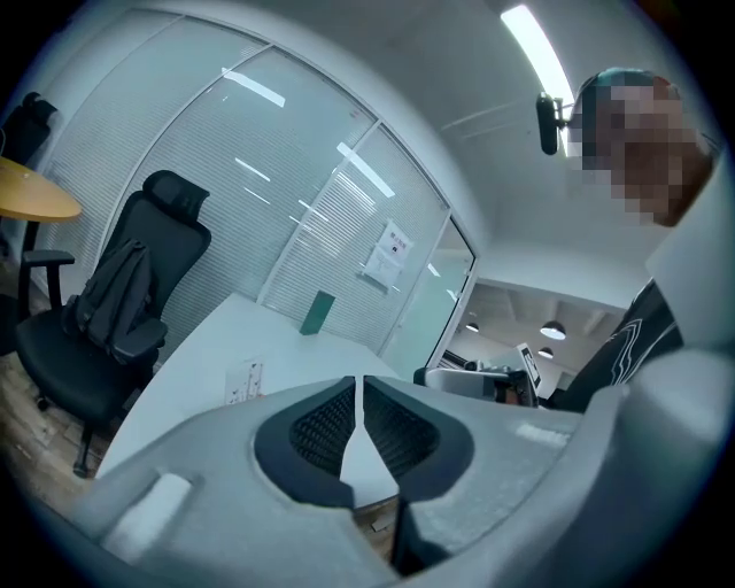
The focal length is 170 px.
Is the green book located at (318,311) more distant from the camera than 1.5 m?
no
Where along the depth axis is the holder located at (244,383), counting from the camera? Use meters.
0.22 m
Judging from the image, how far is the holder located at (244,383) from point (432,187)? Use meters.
1.88 m
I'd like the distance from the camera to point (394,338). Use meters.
1.58 m
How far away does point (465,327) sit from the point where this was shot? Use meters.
5.40 m
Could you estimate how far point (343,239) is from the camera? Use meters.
1.14 m
